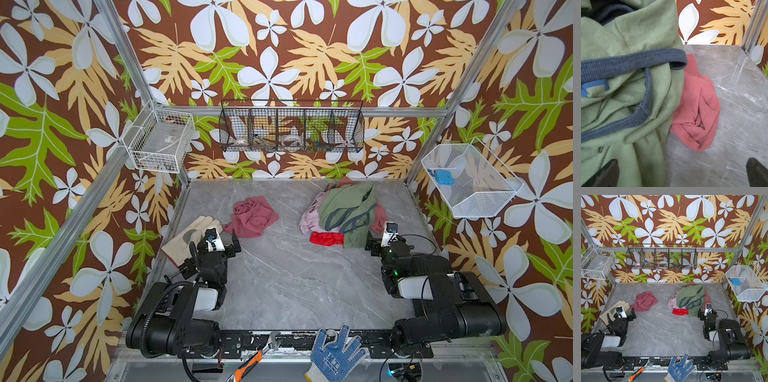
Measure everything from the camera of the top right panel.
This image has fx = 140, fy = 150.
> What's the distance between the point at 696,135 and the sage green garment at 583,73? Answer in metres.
0.155
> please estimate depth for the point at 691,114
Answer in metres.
0.213
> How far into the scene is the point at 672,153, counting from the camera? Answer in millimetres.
196
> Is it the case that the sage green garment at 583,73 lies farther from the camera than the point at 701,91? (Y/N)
N
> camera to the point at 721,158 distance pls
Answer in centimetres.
19.2
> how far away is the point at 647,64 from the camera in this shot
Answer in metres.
0.149
